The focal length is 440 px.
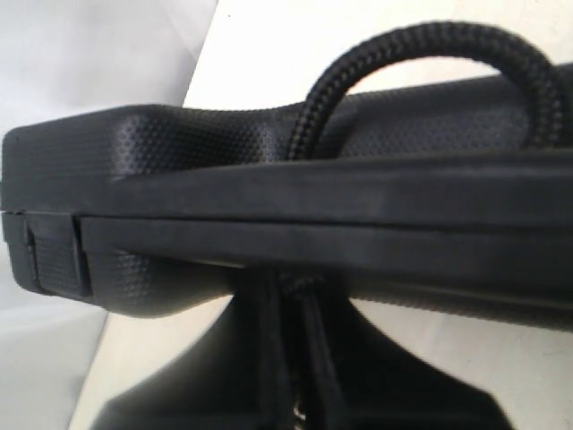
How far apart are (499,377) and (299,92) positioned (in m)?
0.240

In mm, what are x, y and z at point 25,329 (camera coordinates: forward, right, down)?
(393, -229, 118)

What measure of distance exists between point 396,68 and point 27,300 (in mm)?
365

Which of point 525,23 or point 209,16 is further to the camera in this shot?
point 209,16

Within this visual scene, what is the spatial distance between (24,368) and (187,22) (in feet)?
1.158

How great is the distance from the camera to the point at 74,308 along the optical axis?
1.408 feet

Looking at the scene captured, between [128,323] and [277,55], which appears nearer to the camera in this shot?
[277,55]

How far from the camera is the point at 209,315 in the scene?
1.237ft

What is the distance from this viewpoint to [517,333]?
0.779 feet

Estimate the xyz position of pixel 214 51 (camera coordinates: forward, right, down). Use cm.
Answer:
(43.3, -6.9, -14.1)

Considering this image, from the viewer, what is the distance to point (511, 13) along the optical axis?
26.7 centimetres

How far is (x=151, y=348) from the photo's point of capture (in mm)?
415

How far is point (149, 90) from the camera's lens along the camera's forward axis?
42.4 centimetres

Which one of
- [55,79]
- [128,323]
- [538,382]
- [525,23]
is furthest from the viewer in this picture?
[128,323]

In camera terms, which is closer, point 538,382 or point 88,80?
point 538,382

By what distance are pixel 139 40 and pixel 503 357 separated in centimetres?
37.3

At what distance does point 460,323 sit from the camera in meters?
0.255

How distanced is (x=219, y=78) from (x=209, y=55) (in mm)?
32

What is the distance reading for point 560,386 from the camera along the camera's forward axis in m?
0.222

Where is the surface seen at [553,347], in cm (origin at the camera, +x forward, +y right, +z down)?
(22.6, 13.7, 7.7)

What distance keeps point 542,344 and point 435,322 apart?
0.180ft

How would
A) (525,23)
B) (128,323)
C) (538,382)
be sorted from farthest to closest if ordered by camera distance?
(128,323) > (525,23) > (538,382)

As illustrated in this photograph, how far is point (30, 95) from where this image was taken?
0.348 metres
